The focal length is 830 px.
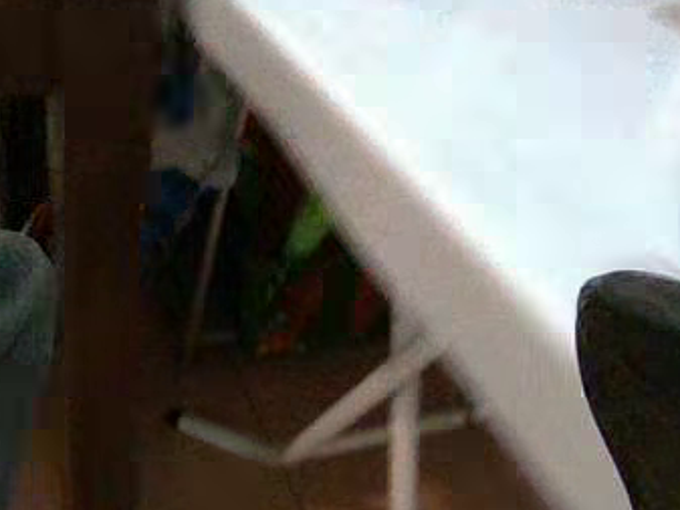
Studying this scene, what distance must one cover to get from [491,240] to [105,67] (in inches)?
12.97

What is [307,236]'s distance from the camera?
3.443ft

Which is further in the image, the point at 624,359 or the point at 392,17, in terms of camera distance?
the point at 392,17

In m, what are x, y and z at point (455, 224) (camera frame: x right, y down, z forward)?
(0.037, -0.010, 0.268)

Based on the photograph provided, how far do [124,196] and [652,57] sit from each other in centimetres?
34.8

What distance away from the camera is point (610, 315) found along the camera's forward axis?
0.323 feet

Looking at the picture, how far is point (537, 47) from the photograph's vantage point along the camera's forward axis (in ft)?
1.377

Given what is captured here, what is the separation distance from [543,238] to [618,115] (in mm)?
124

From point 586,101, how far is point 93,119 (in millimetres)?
310

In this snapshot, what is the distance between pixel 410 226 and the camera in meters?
0.288

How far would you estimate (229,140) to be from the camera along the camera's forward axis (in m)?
0.871

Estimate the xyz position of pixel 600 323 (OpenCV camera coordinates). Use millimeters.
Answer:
(31, 8, 100)

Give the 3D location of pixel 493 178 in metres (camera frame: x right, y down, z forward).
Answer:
(0.054, -0.027, 0.294)

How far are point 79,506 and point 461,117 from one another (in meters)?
0.604

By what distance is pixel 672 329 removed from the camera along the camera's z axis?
0.087 metres

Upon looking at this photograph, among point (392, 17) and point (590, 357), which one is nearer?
point (590, 357)

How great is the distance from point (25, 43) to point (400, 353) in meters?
0.407

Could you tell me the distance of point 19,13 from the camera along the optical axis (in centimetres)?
45.1

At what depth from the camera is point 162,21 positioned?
1.617 ft

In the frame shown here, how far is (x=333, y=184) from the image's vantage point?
0.338 m
